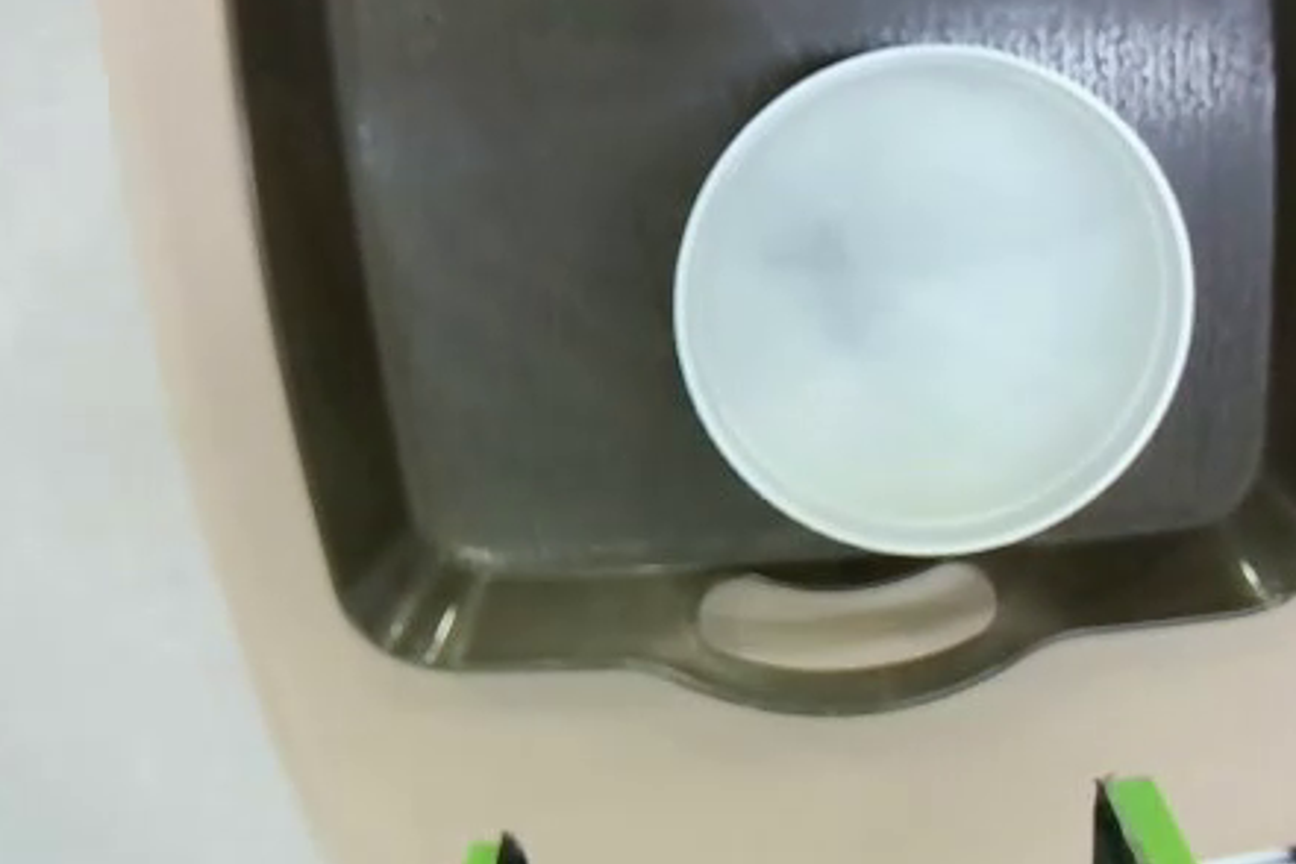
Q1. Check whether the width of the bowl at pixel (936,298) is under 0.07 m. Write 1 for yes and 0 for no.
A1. 0

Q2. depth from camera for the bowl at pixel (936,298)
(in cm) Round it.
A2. 27

